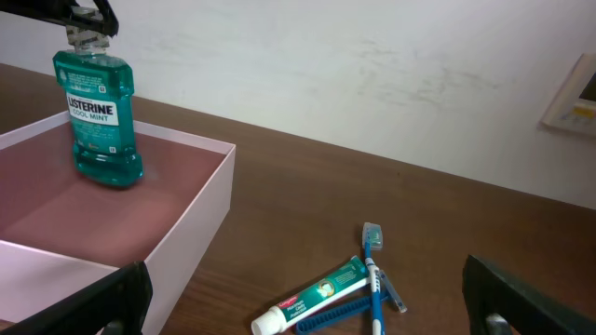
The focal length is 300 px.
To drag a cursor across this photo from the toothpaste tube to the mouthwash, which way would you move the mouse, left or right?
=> left
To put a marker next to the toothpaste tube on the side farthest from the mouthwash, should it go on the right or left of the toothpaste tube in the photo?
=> right
